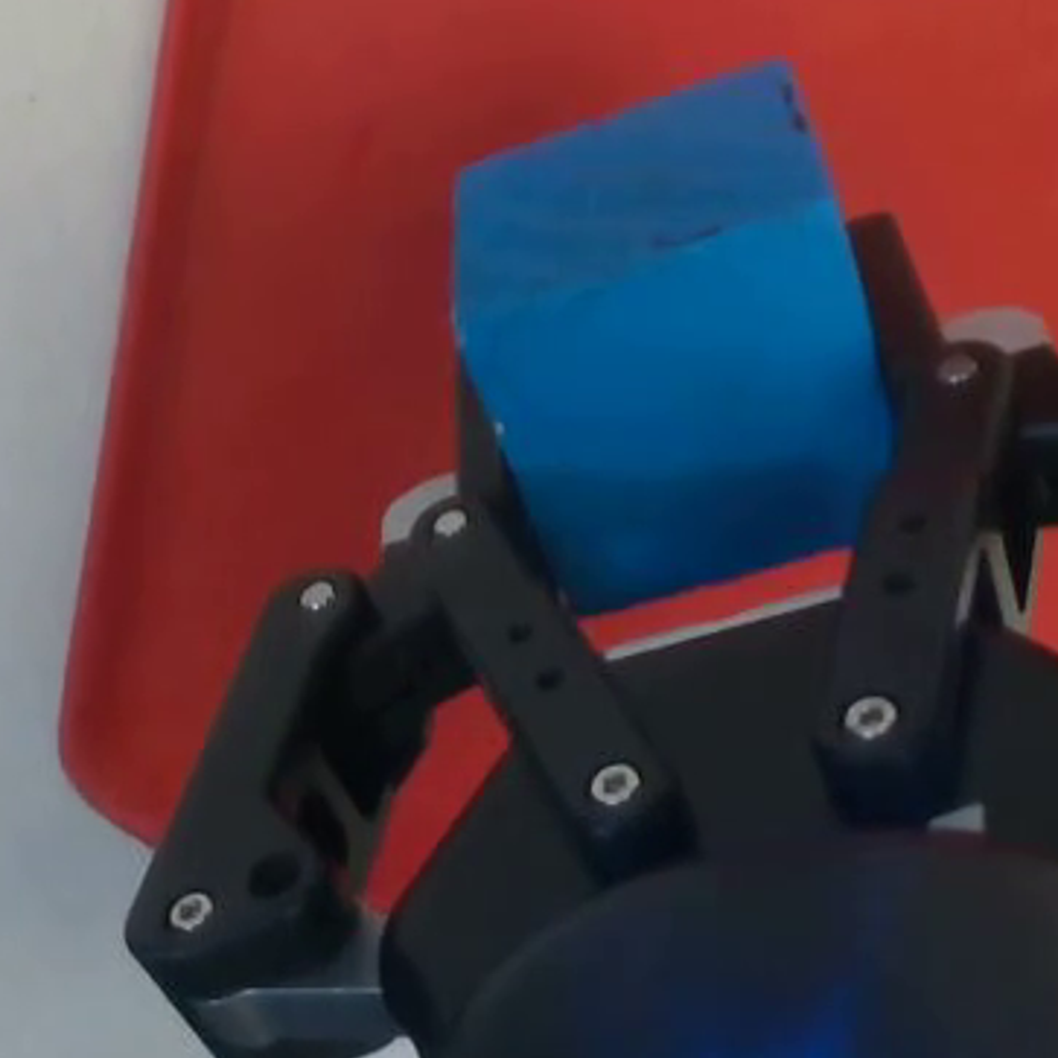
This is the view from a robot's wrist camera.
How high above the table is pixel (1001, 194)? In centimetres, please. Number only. 0.0
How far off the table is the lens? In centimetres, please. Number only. 31.3
